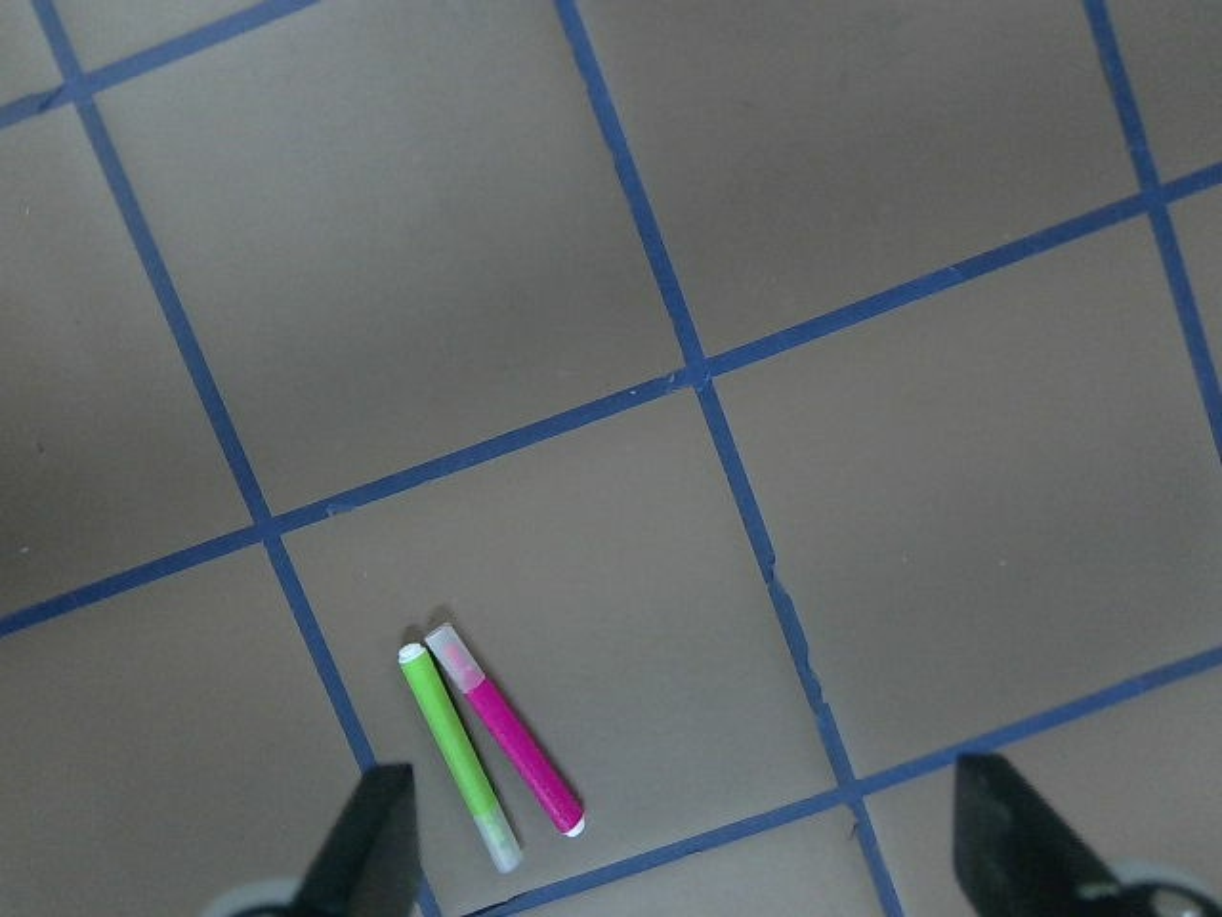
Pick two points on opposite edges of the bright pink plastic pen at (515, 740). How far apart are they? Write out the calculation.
Real size ~ 12.2 cm
Edges: (435, 629), (580, 831)
Apparent size = sqrt((580 - 435)**2 + (831 - 629)**2) = 249 px
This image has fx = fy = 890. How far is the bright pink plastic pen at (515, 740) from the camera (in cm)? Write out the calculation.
Distance = focal length * real size / apparent size = 890 * 12.2 / 249 = 43.6 cm
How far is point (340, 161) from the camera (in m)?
0.43
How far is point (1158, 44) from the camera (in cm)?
40.6
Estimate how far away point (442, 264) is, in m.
0.43
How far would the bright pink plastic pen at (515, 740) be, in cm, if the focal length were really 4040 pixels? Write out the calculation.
Distance = focal length * real size / apparent size = 4040 * 12.2 / 249 = 197.9 cm
